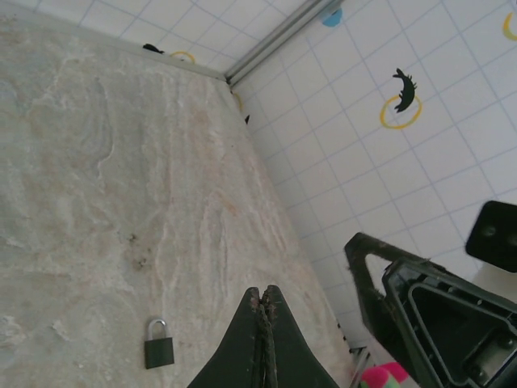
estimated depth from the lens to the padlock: 344 millimeters
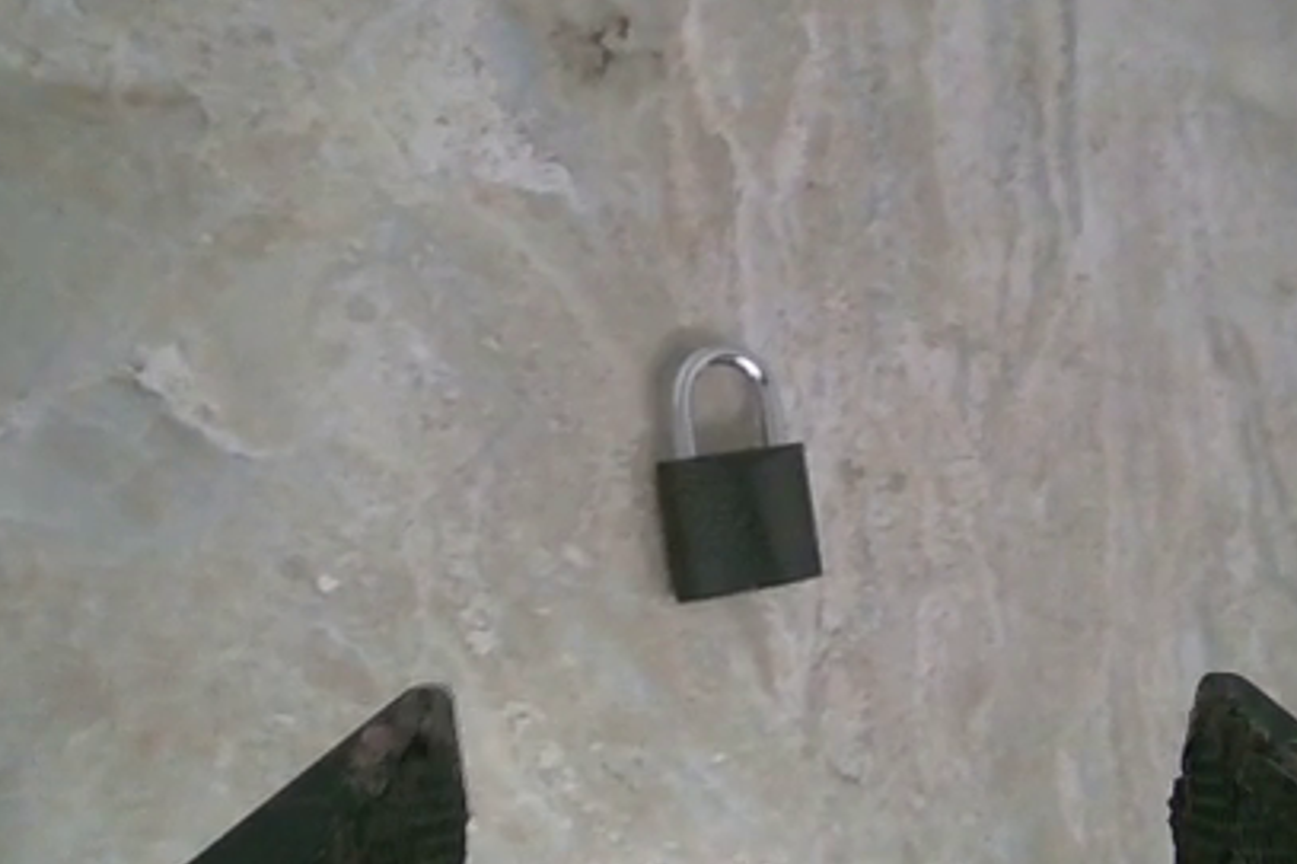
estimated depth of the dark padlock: 249 millimeters
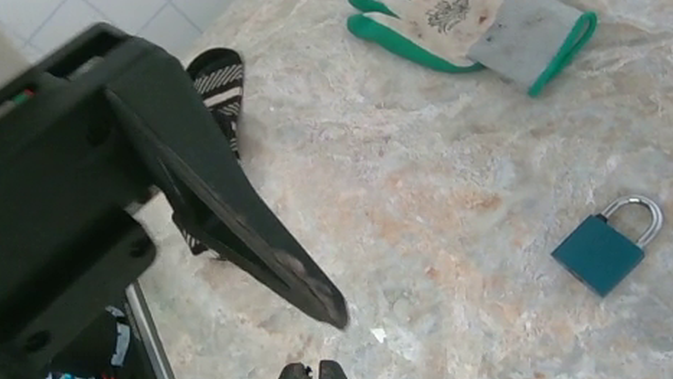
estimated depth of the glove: 455 millimeters
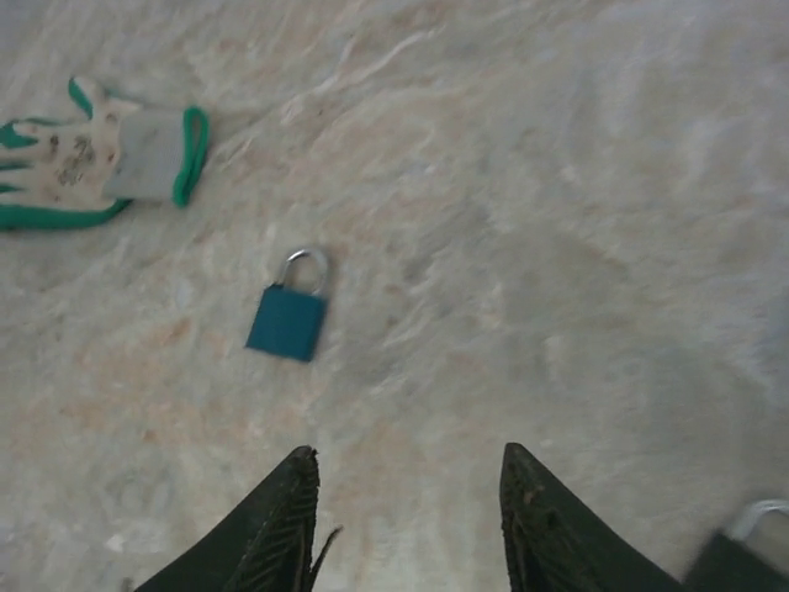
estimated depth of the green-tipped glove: 347 millimeters
